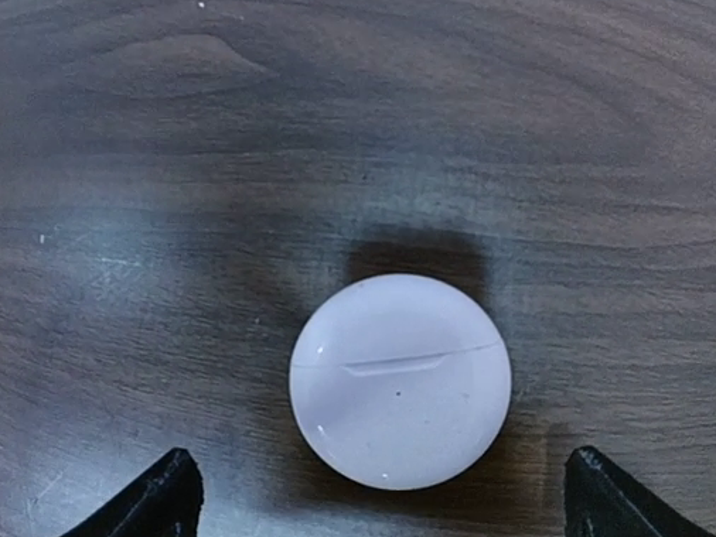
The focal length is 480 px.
Q: In the wrist cam view, is the white charging case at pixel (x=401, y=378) up or down from where the gripper points, and by how much?
(1) down by 0.8 in
(2) up by 0.8 in
A: (2)
Q: How far does the hand need to go straight ahead to be even with the white charging case in inches?
A: 0.5 in.
